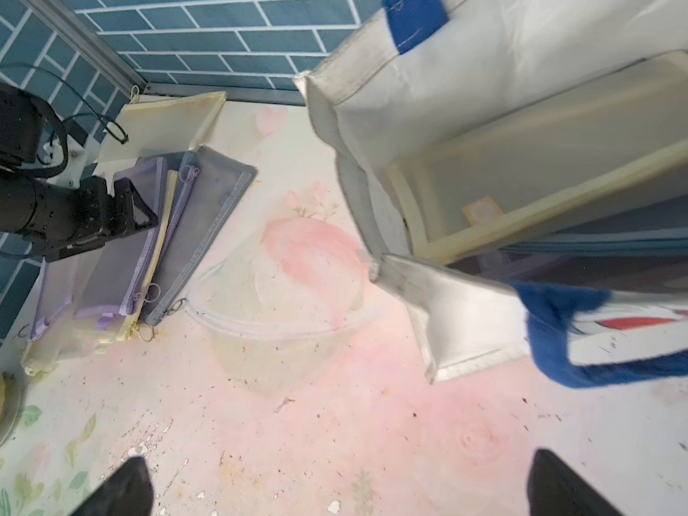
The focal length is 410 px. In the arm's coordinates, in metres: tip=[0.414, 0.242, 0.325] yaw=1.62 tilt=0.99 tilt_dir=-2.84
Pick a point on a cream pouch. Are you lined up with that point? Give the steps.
Cream pouch: pixel (594, 152)
Where the gripper would land if it went straight down: (458, 467)
Error right in the picture ≈ 0.124 m
Error up in the picture ≈ 0.176 m
Picture right, in the arm's axes = (cos(yaw), sin(yaw)) = (cos(1.62), sin(1.62)) = (-0.049, 0.999)
Picture up, in the arm's axes = (-sin(yaw), cos(yaw)) = (-0.999, -0.049)
Move = error right × picture right + error up × picture up = 0.124 × (-0.049, 0.999) + 0.176 × (-0.999, -0.049) = (-0.182, 0.115) m
New position = tip + move = (0.414, 0.242) + (-0.182, 0.115) = (0.232, 0.357) m
Distance to move = √((-0.182)² + 0.115²) = 0.215 m
Lined up (within 0.02 m)? 0.215 ≥ 0.02, so no
